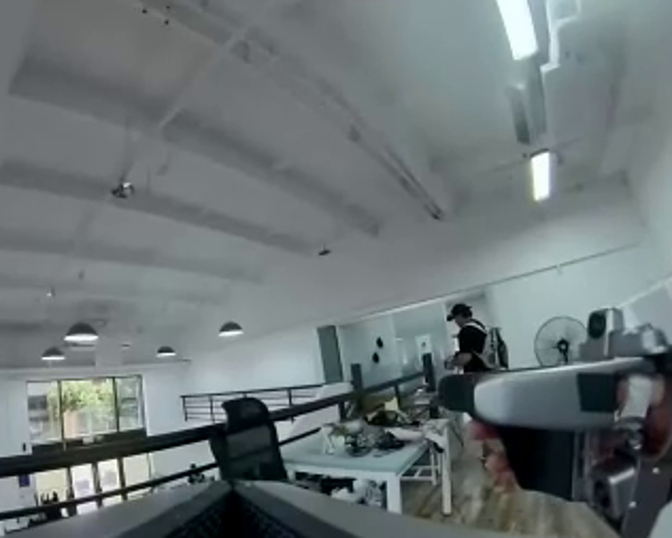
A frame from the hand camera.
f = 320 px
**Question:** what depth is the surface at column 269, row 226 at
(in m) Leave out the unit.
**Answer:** 5.682

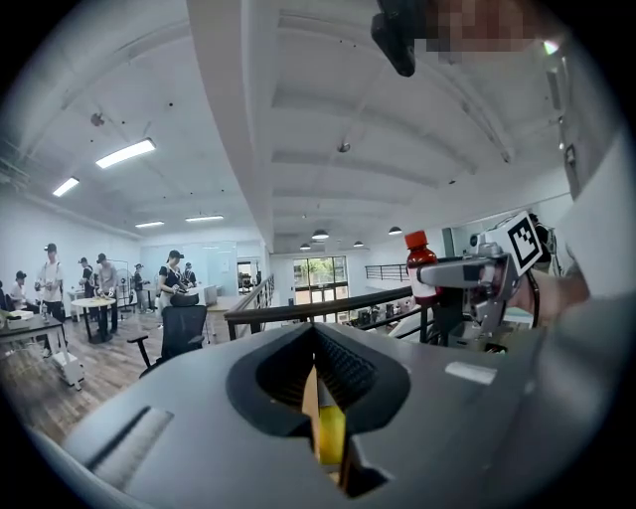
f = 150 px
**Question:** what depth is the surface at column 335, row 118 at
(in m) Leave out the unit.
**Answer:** 2.114

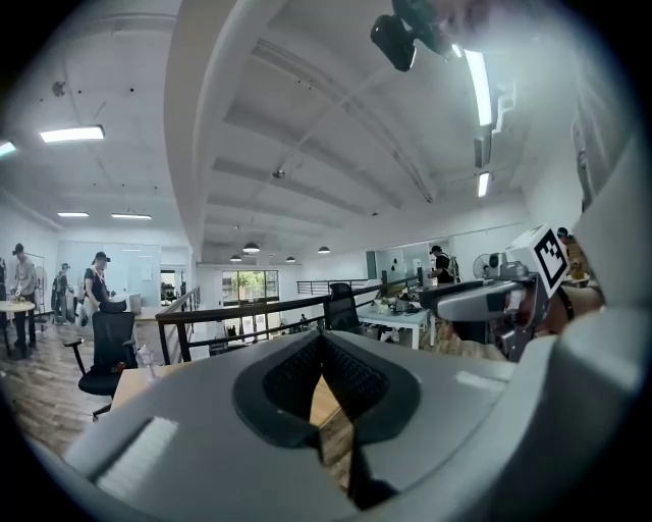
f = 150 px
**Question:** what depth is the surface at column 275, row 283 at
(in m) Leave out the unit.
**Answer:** 7.464

